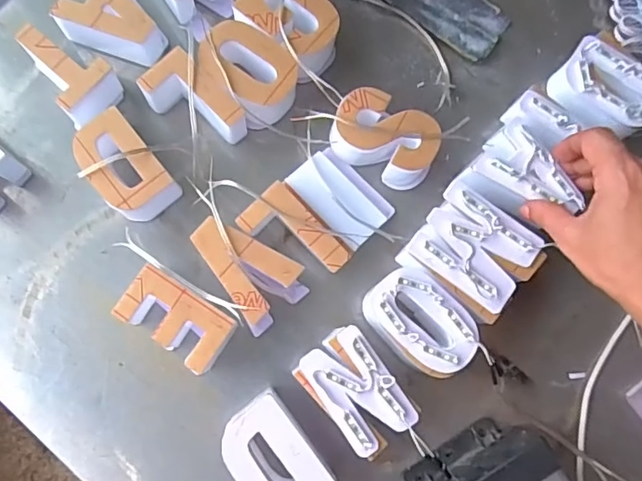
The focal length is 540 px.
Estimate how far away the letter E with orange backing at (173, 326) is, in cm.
42.3
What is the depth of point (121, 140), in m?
0.422
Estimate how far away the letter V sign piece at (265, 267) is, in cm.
43.1
